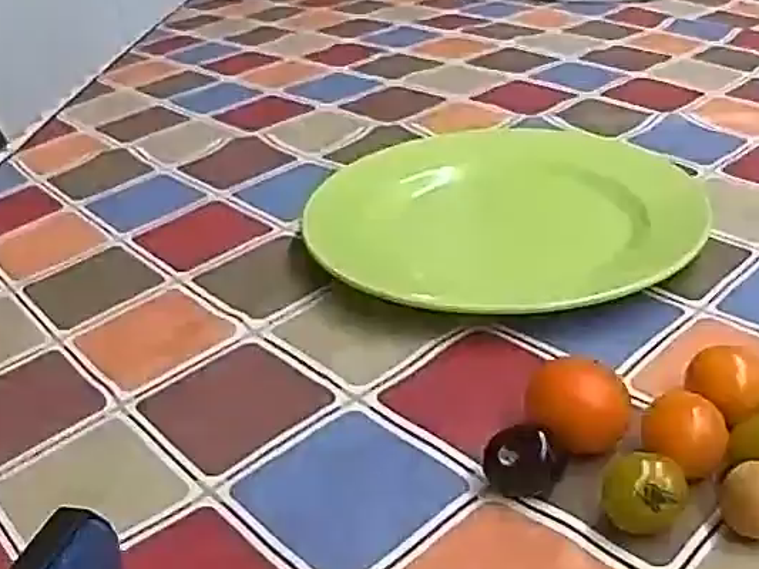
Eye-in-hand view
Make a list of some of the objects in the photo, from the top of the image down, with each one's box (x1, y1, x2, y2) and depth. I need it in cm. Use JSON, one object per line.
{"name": "green plate", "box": [302, 128, 711, 314], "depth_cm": 49.2}
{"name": "orange fruit", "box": [524, 356, 632, 457], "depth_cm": 31.2}
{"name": "orange fruit", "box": [641, 388, 729, 482], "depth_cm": 30.4}
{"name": "dark purple fruit", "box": [483, 422, 565, 496], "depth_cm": 30.1}
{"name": "green fruit", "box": [600, 450, 689, 536], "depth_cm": 28.1}

